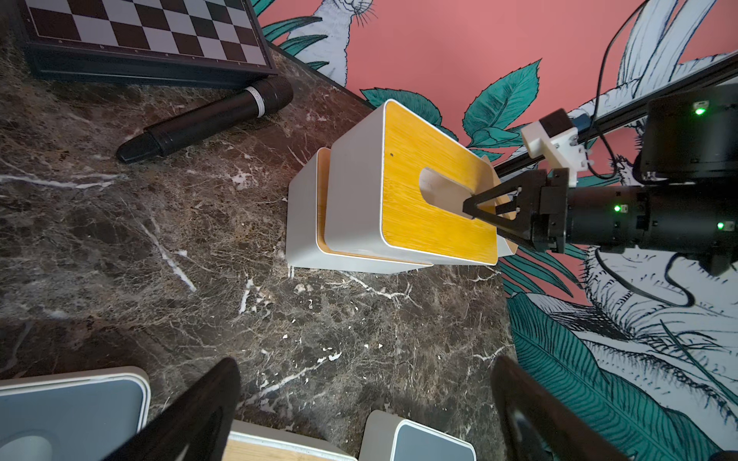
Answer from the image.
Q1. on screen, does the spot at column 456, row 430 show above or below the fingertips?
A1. The spot at column 456, row 430 appears below the fingertips in the image.

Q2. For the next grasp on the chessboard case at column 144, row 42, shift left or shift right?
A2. The chessboard case at column 144, row 42 lies to the gripper's left.

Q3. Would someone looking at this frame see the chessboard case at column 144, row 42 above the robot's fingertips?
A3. Yes.

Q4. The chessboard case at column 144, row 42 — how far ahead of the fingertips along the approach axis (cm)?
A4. To be level with the chessboard case at column 144, row 42, the gripper must still advance 27.8 centimeters.

